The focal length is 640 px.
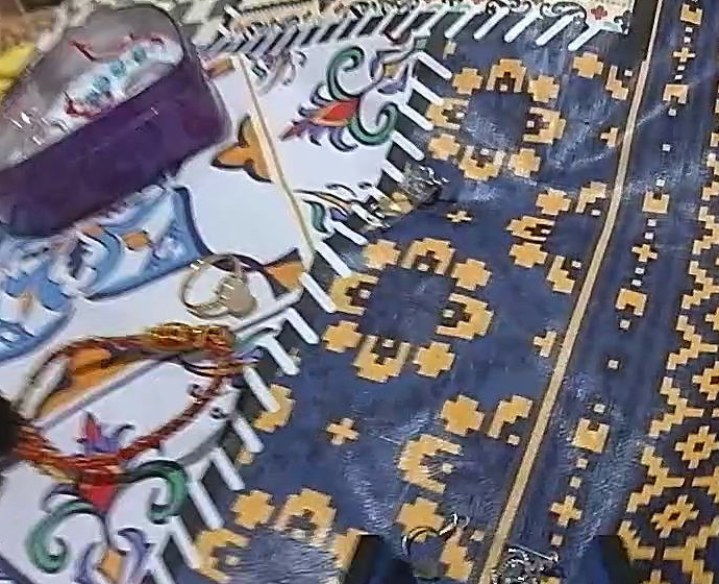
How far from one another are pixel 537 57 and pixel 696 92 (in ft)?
0.162

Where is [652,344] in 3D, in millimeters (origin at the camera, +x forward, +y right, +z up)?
(137, 67, -11)

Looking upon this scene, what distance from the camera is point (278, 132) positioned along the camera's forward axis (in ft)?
0.716

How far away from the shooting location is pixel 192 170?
21.5 cm

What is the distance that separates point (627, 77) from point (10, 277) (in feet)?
0.695

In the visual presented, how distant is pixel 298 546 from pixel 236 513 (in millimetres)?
17

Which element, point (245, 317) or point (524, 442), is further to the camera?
point (245, 317)

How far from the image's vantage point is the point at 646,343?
0.137 metres

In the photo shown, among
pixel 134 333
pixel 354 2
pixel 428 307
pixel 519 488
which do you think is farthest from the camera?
pixel 354 2

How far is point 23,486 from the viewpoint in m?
0.153

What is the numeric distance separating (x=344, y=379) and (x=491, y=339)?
0.035 metres

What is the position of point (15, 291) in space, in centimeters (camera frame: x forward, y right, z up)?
(20.0, -12.0, 0.5)

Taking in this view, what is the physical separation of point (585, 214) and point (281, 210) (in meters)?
0.086

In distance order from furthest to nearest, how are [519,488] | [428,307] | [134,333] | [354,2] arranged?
[354,2] > [134,333] > [428,307] > [519,488]

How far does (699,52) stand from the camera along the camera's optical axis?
168mm

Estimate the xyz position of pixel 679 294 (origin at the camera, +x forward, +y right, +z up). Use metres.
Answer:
(0.143, 0.077, 0.001)

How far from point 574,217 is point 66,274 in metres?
0.158

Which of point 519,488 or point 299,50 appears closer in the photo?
point 519,488

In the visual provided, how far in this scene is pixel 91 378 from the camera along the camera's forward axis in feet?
0.560

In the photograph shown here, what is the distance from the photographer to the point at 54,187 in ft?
0.682

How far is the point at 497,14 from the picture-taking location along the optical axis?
0.635 feet

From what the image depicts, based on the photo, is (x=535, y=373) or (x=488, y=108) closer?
(x=535, y=373)

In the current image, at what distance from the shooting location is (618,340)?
0.139 meters
